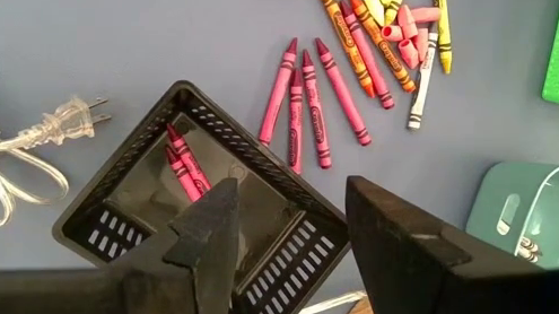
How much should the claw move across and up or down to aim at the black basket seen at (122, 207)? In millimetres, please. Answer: It needs 103 mm to the left and 79 mm down.
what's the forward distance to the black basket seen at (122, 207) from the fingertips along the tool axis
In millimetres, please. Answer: Looks like 126 mm.
